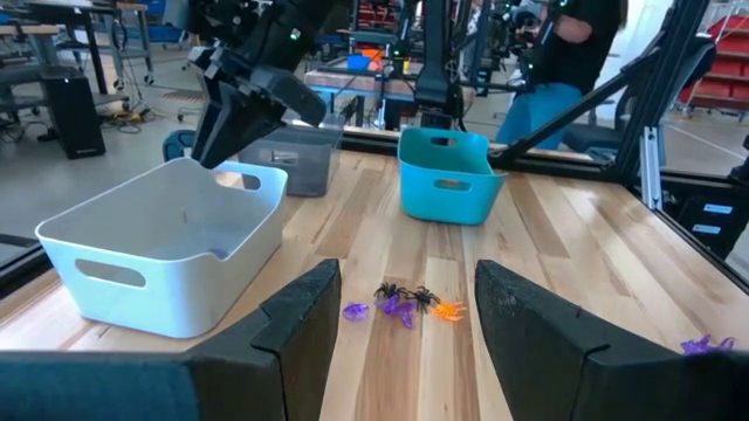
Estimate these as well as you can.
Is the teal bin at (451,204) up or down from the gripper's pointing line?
down
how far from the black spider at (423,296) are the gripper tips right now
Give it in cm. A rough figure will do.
27
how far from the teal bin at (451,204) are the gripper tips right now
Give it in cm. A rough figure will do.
39
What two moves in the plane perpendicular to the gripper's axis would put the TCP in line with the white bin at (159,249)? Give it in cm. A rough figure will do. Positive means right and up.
-25, -12
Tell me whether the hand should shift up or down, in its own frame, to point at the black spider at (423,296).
down
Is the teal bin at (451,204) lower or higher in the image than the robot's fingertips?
higher
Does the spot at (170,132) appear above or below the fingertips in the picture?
above
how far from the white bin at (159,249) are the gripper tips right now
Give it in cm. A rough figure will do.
38
